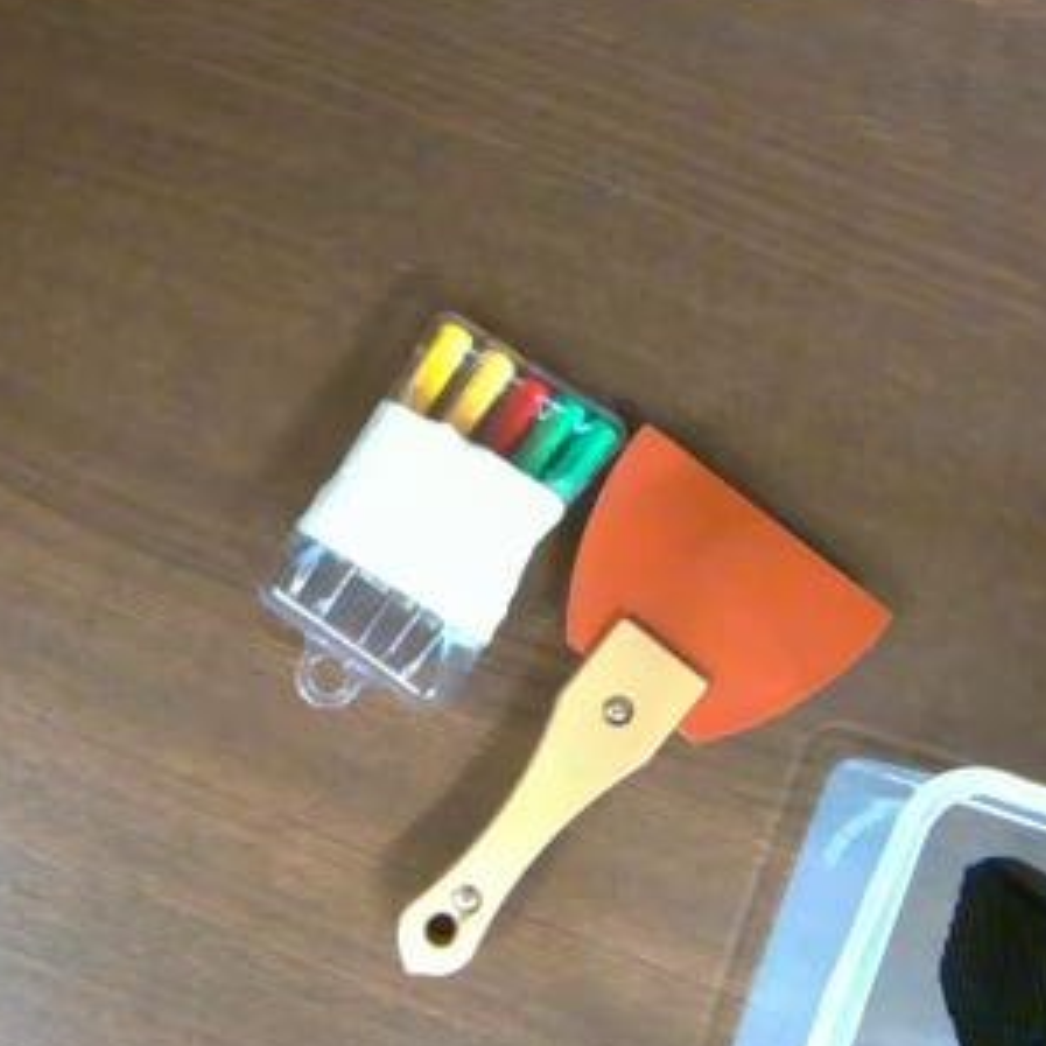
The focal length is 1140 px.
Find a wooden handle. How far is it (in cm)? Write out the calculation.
Position in the image: (631, 694)
Opposite edges: (407, 966), (664, 652)
Apparent size = √((664 - 407)² + (966 - 652)²) = 406 px
Real size ≈ 12.7 cm
Depth = focal length × real size / apparent size = 1140 × 12.7 / 406 = 35.7 cm
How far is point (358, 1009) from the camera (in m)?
0.371
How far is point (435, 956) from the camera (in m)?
0.356
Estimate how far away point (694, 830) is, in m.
0.368
